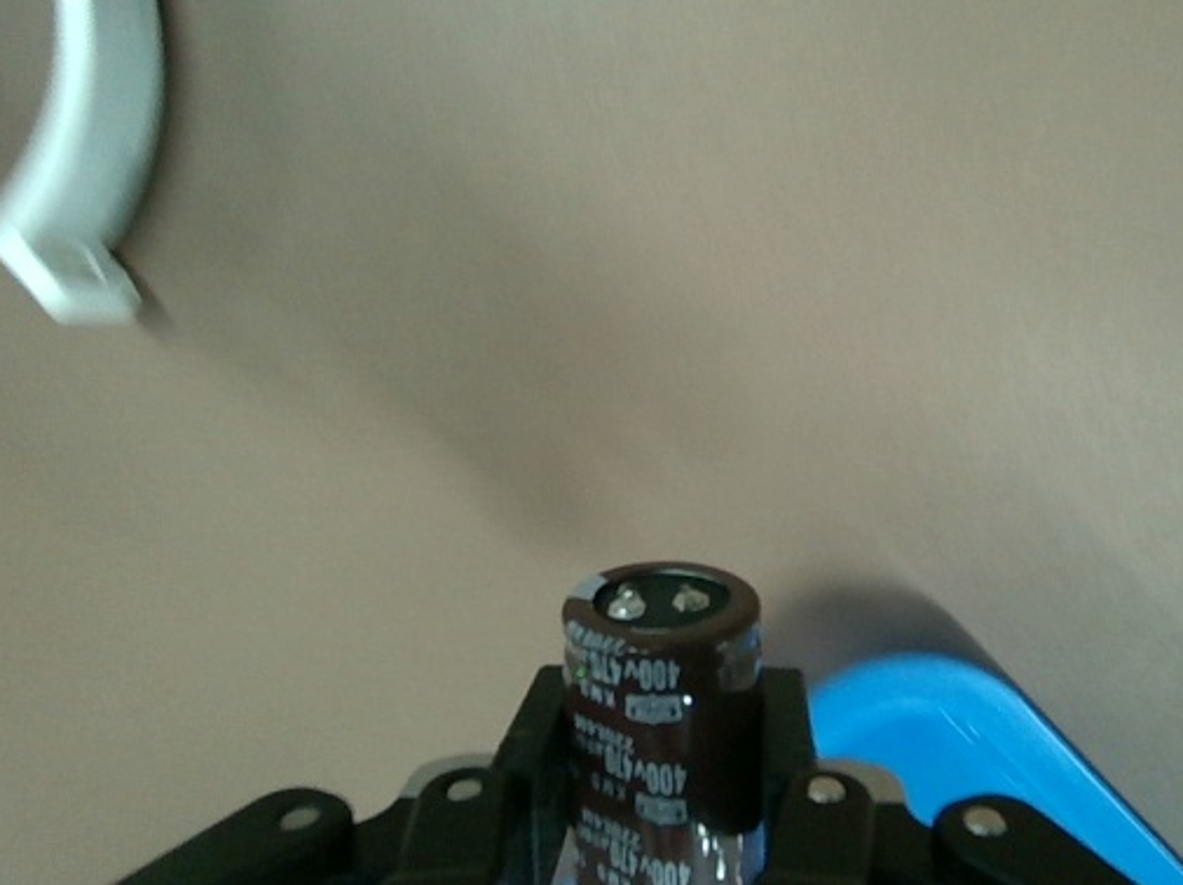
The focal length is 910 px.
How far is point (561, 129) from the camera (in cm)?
23.5
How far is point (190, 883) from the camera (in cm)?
9.7
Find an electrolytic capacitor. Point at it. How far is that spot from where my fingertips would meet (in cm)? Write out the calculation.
Where the fingertips would meet: pixel (667, 751), depth ≈ 16.4 cm
Electrolytic capacitor: pixel (657, 738), depth ≈ 12.6 cm
Ahead = object depth - fingertip depth = 12.6 - 16.4 = -3.8 cm
Right of the fingertips ≈ 0.1 cm
Down from the fingertips ≈ -1.6 cm
Total distance = √(ahead² + right² + down²) = √((-3.8)² + 0.1² + (-1.6)²) = 4.1 cm
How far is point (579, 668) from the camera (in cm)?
13.0
